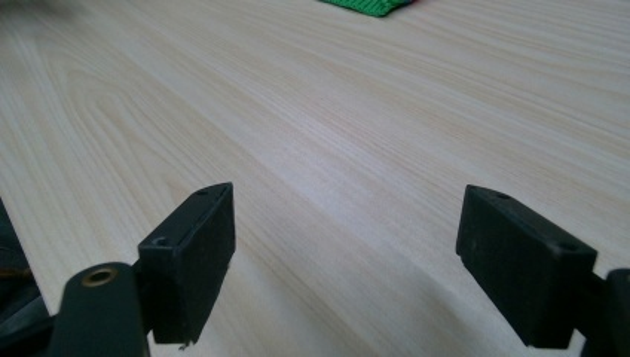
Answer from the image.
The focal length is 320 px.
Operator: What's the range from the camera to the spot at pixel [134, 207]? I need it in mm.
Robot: I'd estimate 159 mm.
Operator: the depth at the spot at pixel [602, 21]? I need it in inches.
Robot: About 7.3 in.
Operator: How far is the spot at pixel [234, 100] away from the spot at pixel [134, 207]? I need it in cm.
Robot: Estimated: 8.2 cm.
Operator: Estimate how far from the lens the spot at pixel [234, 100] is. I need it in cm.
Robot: It's roughly 19.4 cm from the lens.
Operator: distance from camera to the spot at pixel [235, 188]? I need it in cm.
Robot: The camera is 15.7 cm from the spot at pixel [235, 188].
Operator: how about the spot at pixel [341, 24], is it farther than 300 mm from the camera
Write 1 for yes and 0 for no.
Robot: 0
